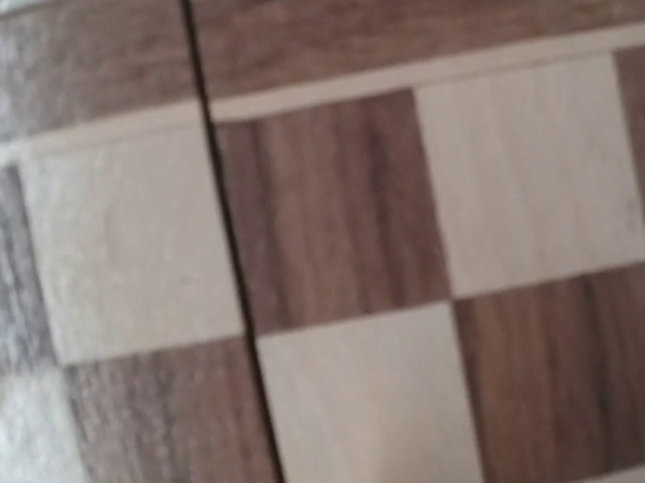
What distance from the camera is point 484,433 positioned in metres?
0.113

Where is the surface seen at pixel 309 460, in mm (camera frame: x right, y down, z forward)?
(-2, 32, 115)

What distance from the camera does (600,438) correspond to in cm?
11.3

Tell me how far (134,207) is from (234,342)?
0.024 meters

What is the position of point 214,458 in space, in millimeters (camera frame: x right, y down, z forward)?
(-16, 32, 116)

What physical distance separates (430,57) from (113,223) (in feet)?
0.169

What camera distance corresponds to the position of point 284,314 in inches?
4.48

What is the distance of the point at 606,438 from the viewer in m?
0.113

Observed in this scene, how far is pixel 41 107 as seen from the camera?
114 millimetres

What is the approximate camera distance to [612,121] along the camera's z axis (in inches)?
4.33

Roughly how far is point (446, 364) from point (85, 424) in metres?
0.054

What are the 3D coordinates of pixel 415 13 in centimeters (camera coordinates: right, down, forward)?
(1.3, -3.2, 11.0)

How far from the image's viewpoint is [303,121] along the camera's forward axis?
0.112 metres

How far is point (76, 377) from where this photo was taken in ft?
0.381

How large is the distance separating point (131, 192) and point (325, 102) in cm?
3.1

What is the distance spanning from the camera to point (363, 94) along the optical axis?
0.365 feet
